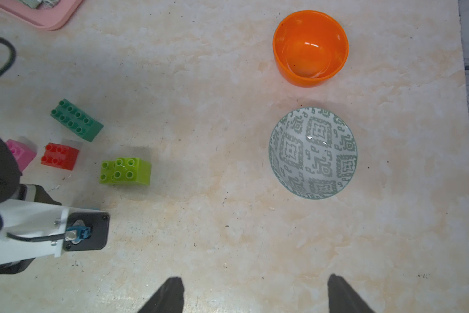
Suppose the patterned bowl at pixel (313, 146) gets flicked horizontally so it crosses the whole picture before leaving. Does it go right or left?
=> left
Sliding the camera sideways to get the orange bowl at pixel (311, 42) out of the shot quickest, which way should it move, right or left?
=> left
